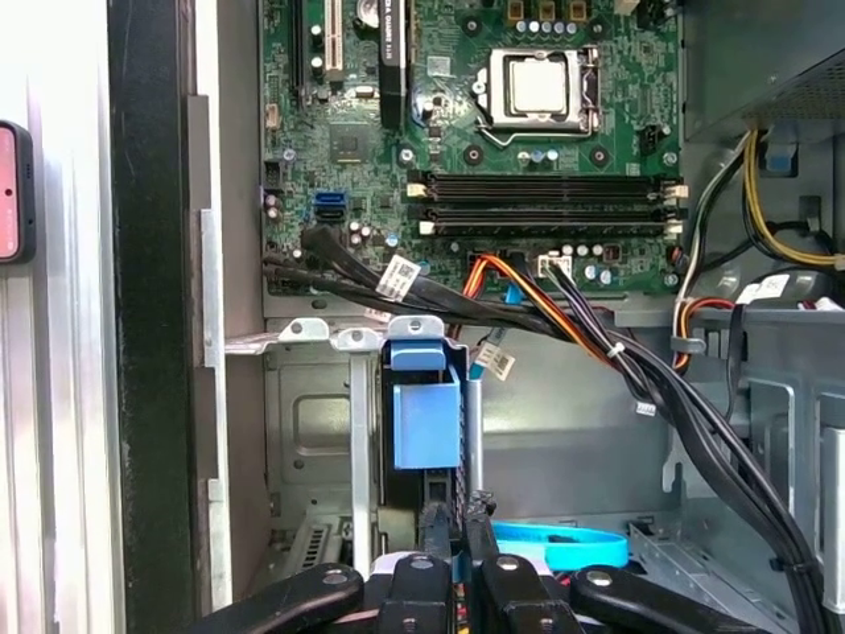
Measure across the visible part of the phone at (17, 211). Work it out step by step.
Actual span ≈ 7.6 cm
Endpoints: (17, 126), (17, 263)
Apparent span = 263 − 126 = 137 px
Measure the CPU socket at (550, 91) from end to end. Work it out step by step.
Actual span ≈ 7.3 cm
Endpoints: (474, 93), (597, 90)
Apparent span = √((597 − 474)² + (93 − 90)²) = 123 px
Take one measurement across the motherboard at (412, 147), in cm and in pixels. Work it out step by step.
Actual span ≈ 24.5 cm
Endpoints: (264, 147), (679, 147)
Apparent span = 679 − 264 = 415 px
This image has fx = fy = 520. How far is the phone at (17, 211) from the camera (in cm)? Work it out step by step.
Distance from the camera = focal length × actual span ÷ apparent span = 520 × 7.6 ÷ 137 = 28.8 cm
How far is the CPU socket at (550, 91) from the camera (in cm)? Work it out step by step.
Distance from the camera = focal length × actual span ÷ apparent span = 520 × 7.3 ÷ 123 = 30.9 cm
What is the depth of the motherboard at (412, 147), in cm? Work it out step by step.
Distance from the camera = focal length × actual span ÷ apparent span = 520 × 24.5 ÷ 415 = 30.7 cm
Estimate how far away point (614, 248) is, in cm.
30.4
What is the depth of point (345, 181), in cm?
29.8
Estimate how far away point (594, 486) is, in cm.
33.2
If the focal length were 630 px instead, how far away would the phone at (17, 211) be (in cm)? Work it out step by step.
Distance from the camera = focal length × actual span ÷ apparent span = 630 × 7.6 ÷ 137 = 34.9 cm
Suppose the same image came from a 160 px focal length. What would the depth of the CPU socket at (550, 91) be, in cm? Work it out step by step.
Distance from the camera = focal length × actual span ÷ apparent span = 160 × 7.3 ÷ 123 = 9.5 cm
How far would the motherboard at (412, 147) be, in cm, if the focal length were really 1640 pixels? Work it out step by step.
Distance from the camera = focal length × actual span ÷ apparent span = 1640 × 24.5 ÷ 415 = 96.8 cm
